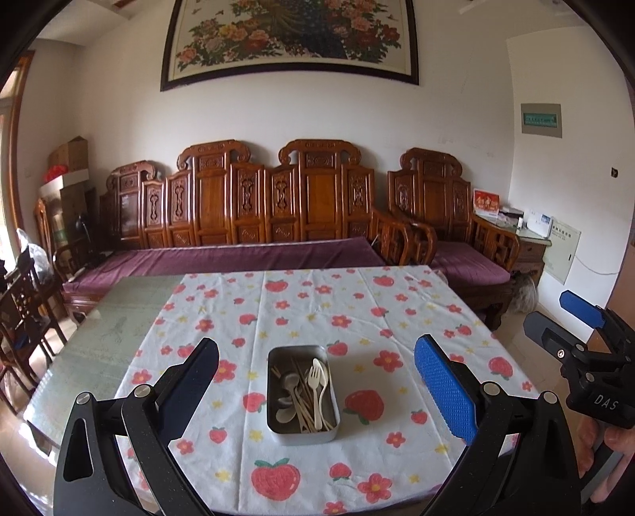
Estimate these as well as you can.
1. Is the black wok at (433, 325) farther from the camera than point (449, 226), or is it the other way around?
Not in this picture.
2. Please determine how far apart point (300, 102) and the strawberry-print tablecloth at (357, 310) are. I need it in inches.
52.8 inches.
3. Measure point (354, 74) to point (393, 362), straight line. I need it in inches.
65.3 inches.
